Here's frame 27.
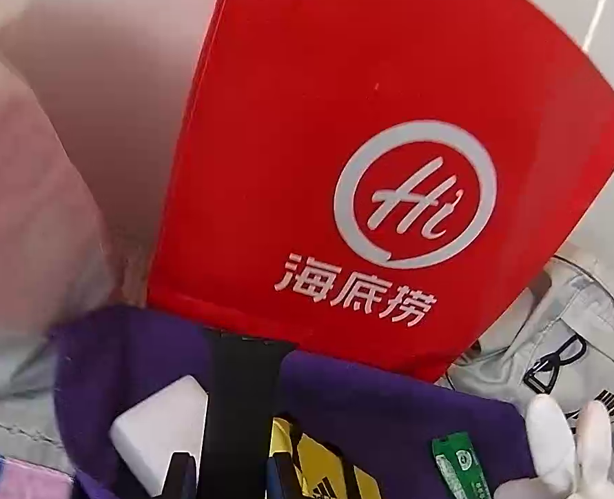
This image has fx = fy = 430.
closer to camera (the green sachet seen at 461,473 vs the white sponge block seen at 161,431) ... The white sponge block
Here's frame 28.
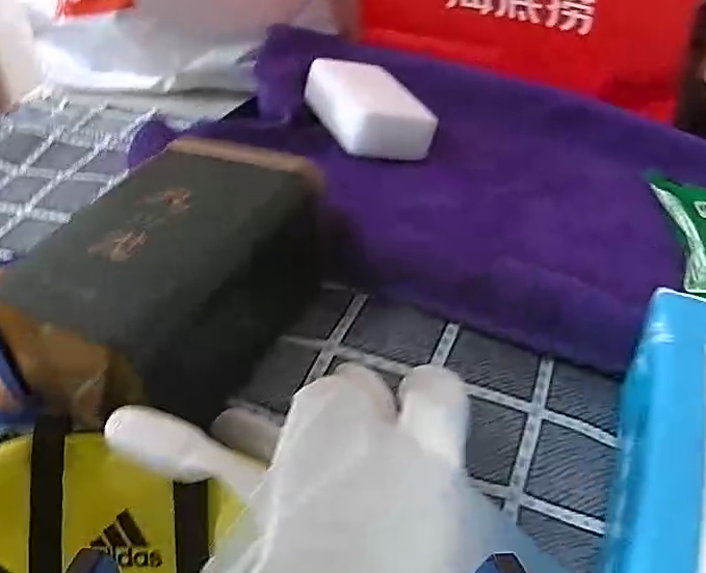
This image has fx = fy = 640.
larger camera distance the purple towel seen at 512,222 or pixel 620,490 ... The purple towel seen at 512,222
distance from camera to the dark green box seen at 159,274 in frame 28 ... 19.8 centimeters
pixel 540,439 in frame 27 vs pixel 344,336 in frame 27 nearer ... Pixel 540,439 in frame 27
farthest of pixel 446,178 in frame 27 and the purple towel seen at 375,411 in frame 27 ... The purple towel seen at 375,411 in frame 27
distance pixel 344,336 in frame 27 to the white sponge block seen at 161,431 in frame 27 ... 12.9 centimeters
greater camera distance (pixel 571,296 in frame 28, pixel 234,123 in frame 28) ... Pixel 234,123 in frame 28
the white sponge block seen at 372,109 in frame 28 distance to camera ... 35.0 centimeters
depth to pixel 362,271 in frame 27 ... 22.9 centimeters
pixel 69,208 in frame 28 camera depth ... 34.2 centimeters
